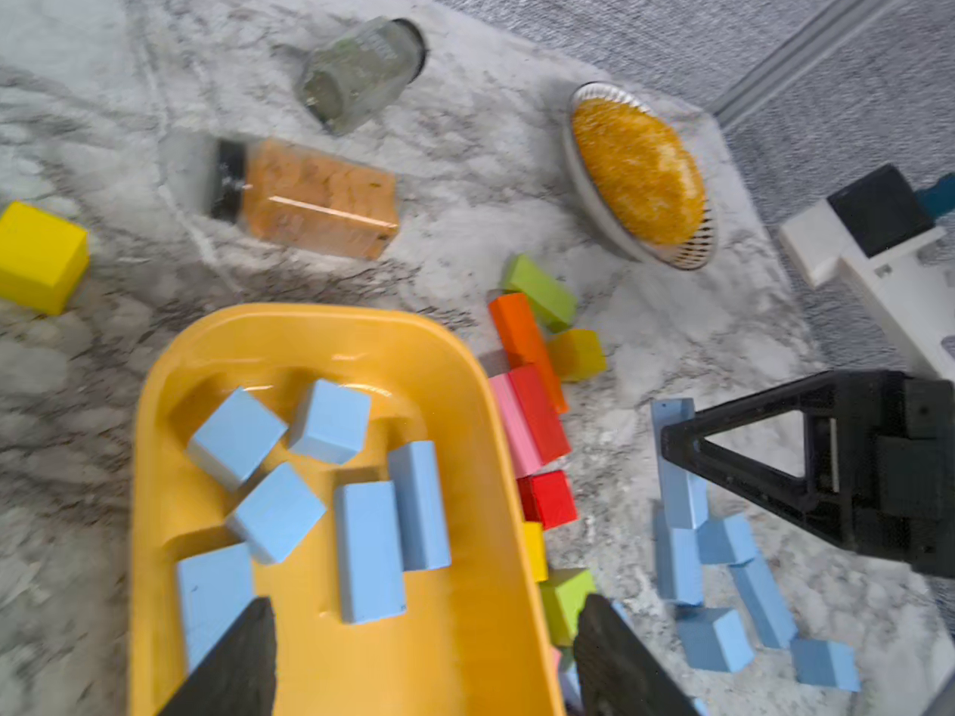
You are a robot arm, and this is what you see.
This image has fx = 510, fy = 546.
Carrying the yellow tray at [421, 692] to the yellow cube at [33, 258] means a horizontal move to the left in the frame.
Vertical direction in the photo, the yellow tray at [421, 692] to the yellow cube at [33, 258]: up.
